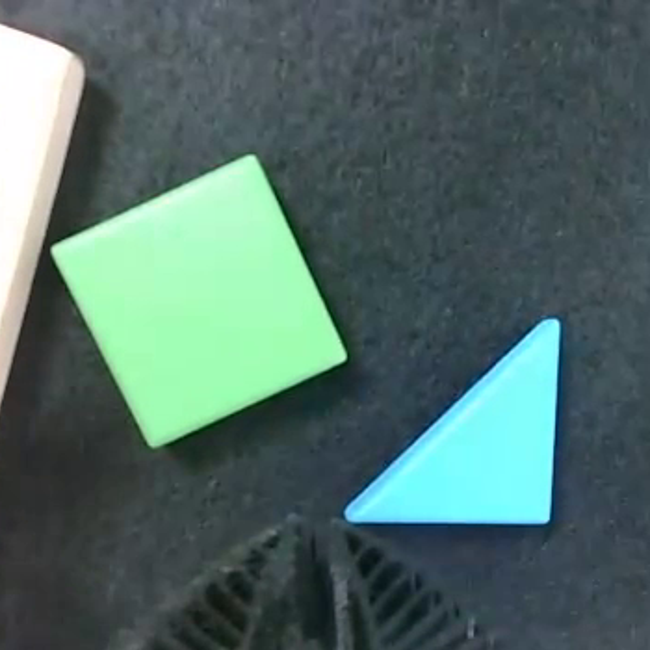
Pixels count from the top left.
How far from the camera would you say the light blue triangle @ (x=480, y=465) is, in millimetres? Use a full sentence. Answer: Measured from the camera, the light blue triangle @ (x=480, y=465) is 138mm away.
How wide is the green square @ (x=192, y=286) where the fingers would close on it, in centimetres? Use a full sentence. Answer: The span of the green square @ (x=192, y=286) from edge to edge is 3.5cm.
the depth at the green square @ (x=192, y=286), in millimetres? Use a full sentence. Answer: Relative to the camera, the green square @ (x=192, y=286) sits at a depth of 131mm.
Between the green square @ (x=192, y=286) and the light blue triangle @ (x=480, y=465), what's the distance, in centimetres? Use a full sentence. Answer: Between the green square @ (x=192, y=286) and the light blue triangle @ (x=480, y=465), the distance is 5.4cm.
